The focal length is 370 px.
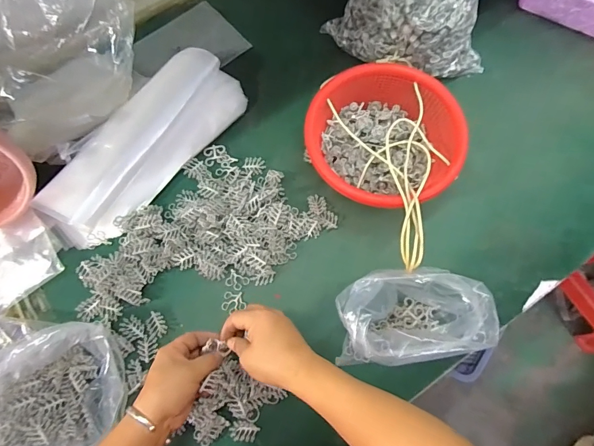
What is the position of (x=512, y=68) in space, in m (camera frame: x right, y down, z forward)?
(0.387, -0.278, 0.664)

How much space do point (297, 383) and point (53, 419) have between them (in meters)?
0.328

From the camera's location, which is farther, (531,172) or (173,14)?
(173,14)

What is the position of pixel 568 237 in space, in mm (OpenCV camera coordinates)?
(399, 22, 543)

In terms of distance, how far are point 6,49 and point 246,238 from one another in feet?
1.582

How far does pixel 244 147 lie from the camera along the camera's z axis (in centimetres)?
61.7

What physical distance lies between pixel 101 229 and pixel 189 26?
16.18 inches

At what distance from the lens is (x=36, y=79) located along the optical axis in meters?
0.619

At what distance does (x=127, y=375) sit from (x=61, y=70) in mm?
514

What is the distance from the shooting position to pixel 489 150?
1.987ft

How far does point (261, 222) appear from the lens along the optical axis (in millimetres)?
553

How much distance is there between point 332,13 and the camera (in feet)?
2.260

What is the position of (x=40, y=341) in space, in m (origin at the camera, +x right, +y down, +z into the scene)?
(-0.307, 0.141, 0.442)

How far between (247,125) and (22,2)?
38.1 centimetres

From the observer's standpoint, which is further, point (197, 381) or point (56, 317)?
point (56, 317)

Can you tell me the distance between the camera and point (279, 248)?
552 mm

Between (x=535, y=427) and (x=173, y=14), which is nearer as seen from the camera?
(x=173, y=14)

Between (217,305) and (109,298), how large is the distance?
6.10 inches

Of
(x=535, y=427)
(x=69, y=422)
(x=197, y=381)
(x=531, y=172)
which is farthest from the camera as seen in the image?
(x=535, y=427)

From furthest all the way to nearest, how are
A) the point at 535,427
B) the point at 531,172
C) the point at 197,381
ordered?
the point at 535,427
the point at 531,172
the point at 197,381

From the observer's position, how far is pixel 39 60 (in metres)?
0.610

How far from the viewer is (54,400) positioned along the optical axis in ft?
1.554

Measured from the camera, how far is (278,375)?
1.211 feet
